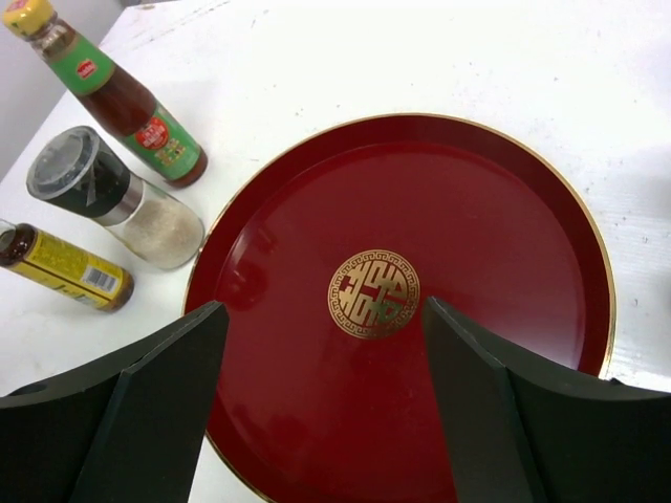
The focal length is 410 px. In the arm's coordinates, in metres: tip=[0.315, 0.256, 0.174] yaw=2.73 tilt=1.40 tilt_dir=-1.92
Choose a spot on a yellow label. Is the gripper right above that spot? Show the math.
Yellow label: pixel (57, 264)
Going straight down, the gripper lands at: (404, 389)
Error right in the image: about -0.255 m
Error up in the image: about 0.099 m
Image right, in the arm's axes = (cos(yaw), sin(yaw)) = (cos(2.73), sin(2.73)) = (-0.916, 0.400)
Image up, in the arm's axes = (-sin(yaw), cos(yaw)) = (-0.400, -0.916)
Move = error right * image right + error up * image up = -0.255 * (-0.916, 0.400) + 0.099 * (-0.400, -0.916) = (0.194, -0.193) m
Target = tip + move = (0.315, 0.256) + (0.194, -0.193) = (0.509, 0.063) m
Length of the move = sqrt(0.194^2 + (-0.193)^2) = 0.274 m
Lined up (within 0.02 m)? 0.274 >= 0.02, so no
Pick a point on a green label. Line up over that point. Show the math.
Green label: pixel (85, 68)
Going straight down, the gripper lands at: (404, 389)
Error right in the image: about -0.197 m
Error up in the image: about 0.224 m
Image right, in the arm's axes = (cos(yaw), sin(yaw)) = (cos(2.73), sin(2.73)) = (-0.916, 0.400)
Image up, in the arm's axes = (-sin(yaw), cos(yaw)) = (-0.400, -0.916)
Move = error right * image right + error up * image up = -0.197 * (-0.916, 0.400) + 0.224 * (-0.400, -0.916) = (0.091, -0.284) m
Target = tip + move = (0.315, 0.256) + (0.091, -0.284) = (0.406, -0.028) m
Length of the move = sqrt(0.091^2 + (-0.284)^2) = 0.298 m
Already lined up (within 0.02 m)? 0.298 >= 0.02, so no
